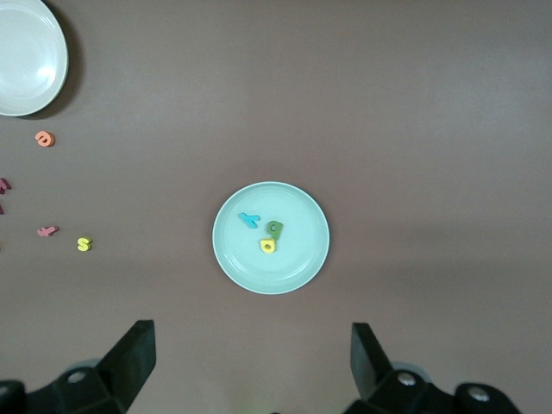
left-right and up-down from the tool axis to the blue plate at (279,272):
right 16 millimeters, down 104 millimeters
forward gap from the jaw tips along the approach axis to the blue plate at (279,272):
423 millimeters
